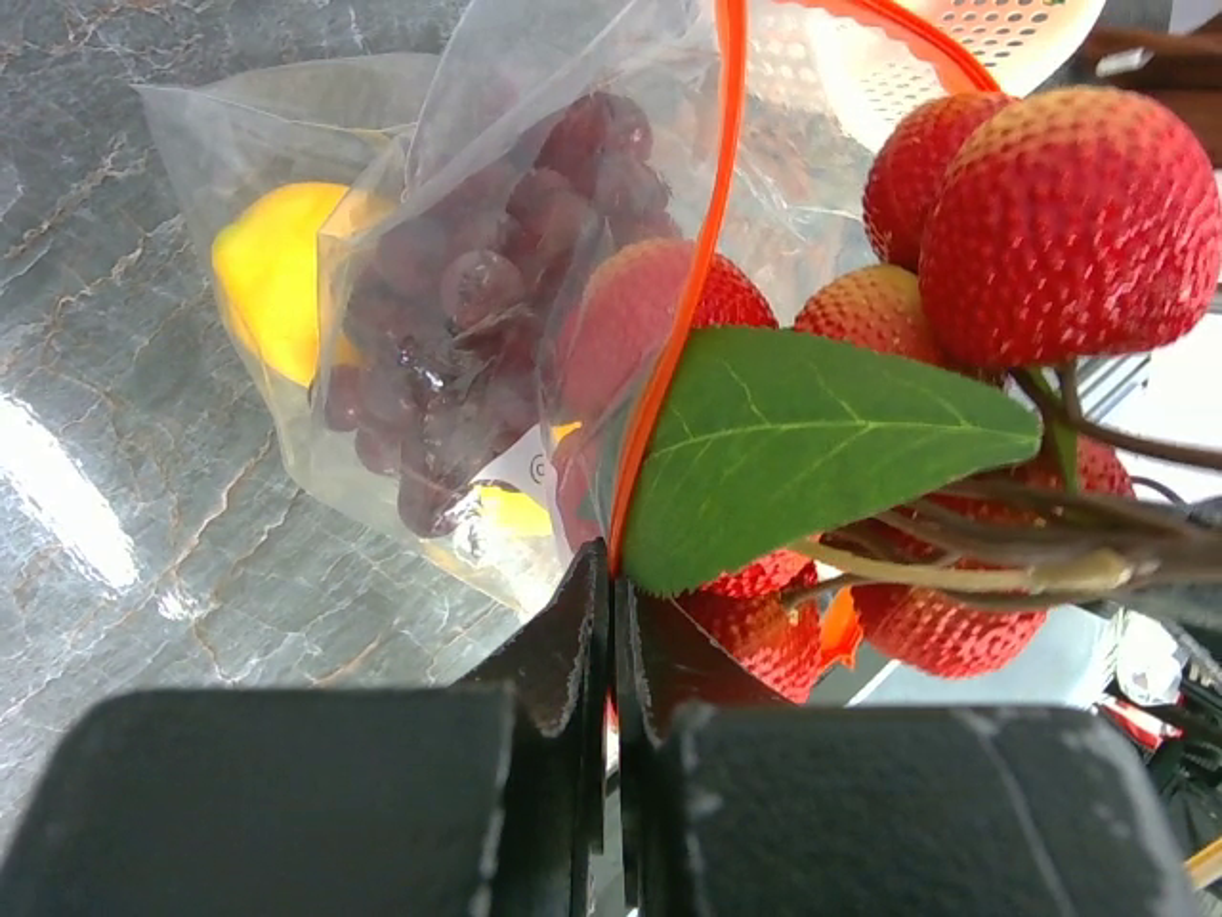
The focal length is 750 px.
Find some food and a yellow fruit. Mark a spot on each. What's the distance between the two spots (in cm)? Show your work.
Food: pixel (1075, 228), depth ≈ 10.1 cm
Yellow fruit: pixel (277, 234), depth ≈ 25.1 cm
Difference in the image plane ≈ 18.4 cm
Depth difference = 25.1 − 10.1 = 15.0 cm
Total distance = √(difference in the image plane² + depth difference²) = √(18.4² + 15.0²) = 23.7 cm
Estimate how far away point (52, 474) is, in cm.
24.7
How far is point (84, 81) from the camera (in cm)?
22.1
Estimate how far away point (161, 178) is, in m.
0.240
